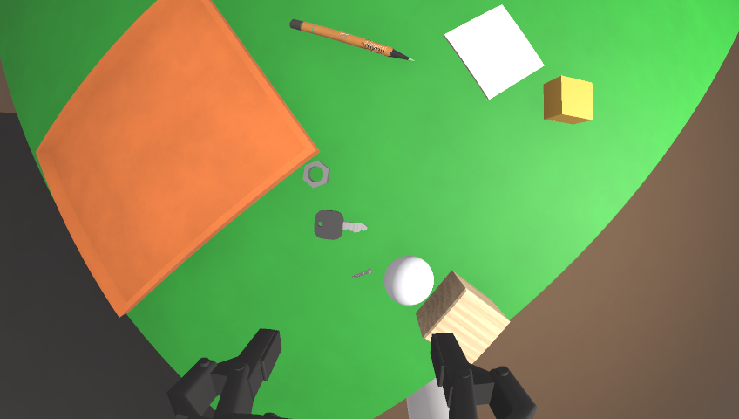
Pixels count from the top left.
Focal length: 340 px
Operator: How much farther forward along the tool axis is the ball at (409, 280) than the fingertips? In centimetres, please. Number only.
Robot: 9.9
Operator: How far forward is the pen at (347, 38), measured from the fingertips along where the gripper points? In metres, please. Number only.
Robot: 0.142
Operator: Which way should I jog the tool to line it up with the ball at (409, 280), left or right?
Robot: right
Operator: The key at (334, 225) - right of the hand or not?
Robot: no
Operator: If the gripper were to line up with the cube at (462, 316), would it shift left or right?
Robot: right
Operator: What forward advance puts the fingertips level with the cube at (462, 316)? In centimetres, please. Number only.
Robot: 8.7
